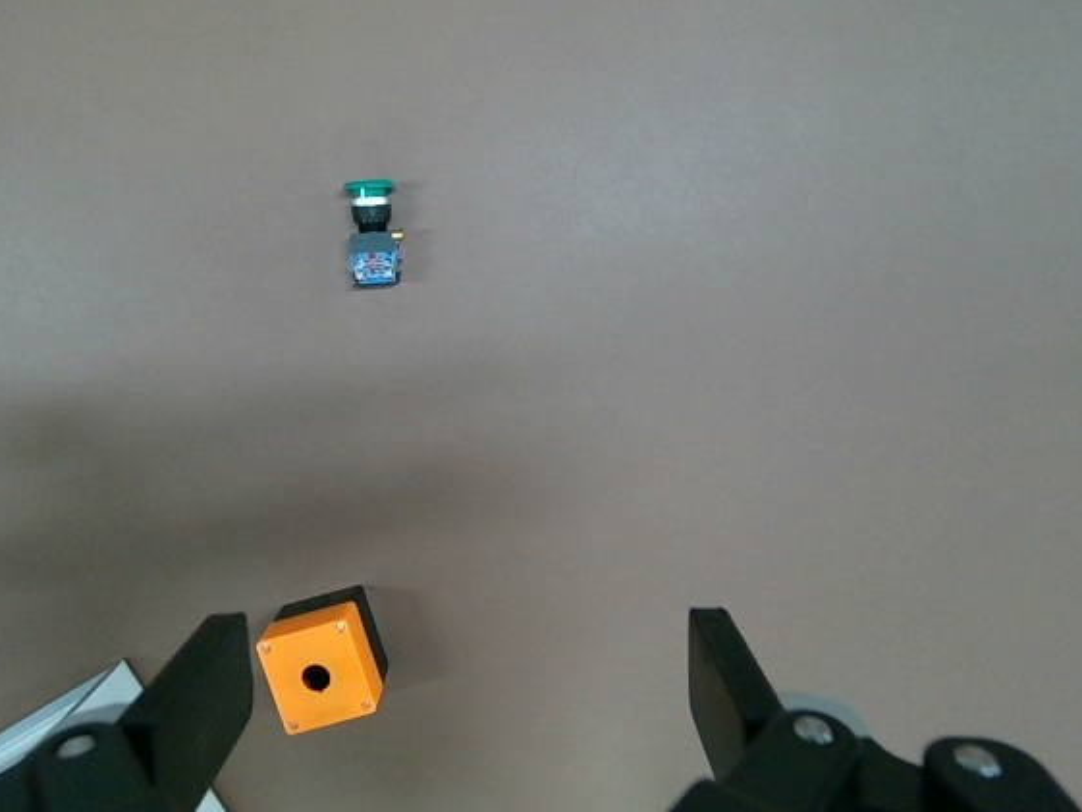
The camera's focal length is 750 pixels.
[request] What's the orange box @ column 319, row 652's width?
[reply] 90 mm
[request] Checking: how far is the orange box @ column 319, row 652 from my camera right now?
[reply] 555 mm
